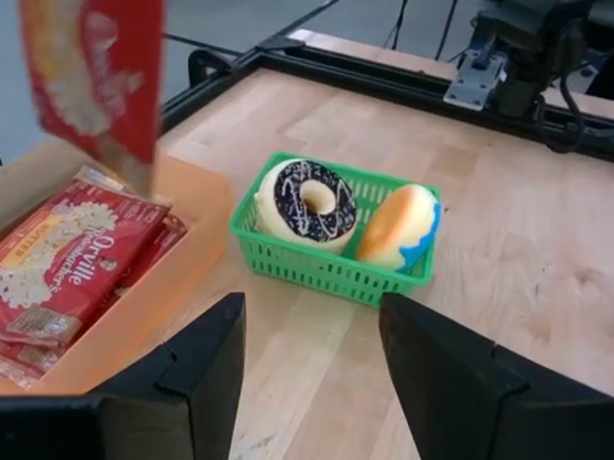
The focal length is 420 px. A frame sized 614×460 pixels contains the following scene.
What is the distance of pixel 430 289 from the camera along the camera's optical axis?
1.179 ft

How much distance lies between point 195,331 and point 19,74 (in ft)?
9.979

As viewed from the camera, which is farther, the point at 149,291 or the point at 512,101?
the point at 512,101

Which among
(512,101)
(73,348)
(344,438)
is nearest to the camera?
(73,348)

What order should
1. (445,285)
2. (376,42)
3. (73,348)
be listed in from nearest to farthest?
(73,348), (445,285), (376,42)

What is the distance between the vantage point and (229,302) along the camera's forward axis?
9.7 cm

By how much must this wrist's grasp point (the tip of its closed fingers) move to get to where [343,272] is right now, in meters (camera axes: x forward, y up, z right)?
(0.199, -0.011, 0.025)

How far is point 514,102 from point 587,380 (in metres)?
0.354

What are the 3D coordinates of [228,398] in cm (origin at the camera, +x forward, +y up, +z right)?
(8.1, -3.4, -1.6)

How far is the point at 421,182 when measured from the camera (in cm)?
46.6

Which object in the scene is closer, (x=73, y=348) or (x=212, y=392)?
(x=212, y=392)

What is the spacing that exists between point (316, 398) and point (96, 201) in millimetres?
255

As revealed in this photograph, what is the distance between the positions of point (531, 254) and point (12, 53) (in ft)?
10.824

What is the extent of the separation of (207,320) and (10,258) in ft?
0.993

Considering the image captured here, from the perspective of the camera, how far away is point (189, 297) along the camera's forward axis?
331 mm

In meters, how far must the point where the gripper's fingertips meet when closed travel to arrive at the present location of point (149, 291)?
0.201

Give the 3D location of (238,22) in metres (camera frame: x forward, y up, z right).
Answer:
(3.189, 1.614, -0.535)

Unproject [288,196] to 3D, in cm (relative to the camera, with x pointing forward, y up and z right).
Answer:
(30.9, 2.5, -1.4)

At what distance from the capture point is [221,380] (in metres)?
0.076

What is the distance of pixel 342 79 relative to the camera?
60.6 cm

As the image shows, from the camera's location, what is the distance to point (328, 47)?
2.259 feet

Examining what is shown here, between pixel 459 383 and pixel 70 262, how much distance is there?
0.317 m

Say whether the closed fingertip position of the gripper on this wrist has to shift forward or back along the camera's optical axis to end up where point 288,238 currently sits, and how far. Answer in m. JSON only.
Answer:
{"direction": "forward", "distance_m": 0.192}

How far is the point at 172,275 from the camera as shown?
29.8 cm

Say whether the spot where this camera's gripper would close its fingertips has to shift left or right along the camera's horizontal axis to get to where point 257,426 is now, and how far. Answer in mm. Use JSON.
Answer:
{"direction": "left", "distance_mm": 33}

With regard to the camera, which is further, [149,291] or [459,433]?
[149,291]

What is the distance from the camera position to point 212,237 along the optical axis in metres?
0.333
